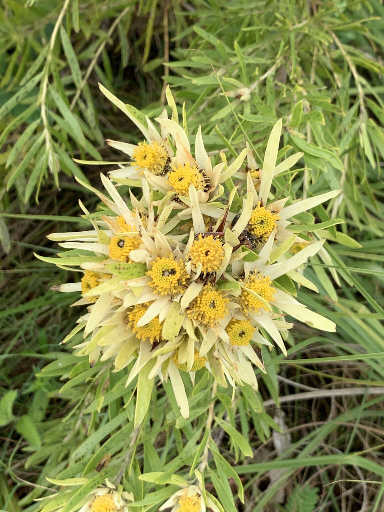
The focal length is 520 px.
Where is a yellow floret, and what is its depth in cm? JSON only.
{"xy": [208, 306], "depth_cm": 18.7}
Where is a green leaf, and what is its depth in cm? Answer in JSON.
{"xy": [143, 392], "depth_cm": 19.9}
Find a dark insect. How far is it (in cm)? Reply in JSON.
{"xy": [245, 236], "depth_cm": 20.2}
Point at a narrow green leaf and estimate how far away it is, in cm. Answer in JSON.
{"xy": [235, 437], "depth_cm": 24.2}
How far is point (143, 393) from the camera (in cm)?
19.9
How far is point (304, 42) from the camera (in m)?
0.34
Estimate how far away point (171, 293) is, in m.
0.19
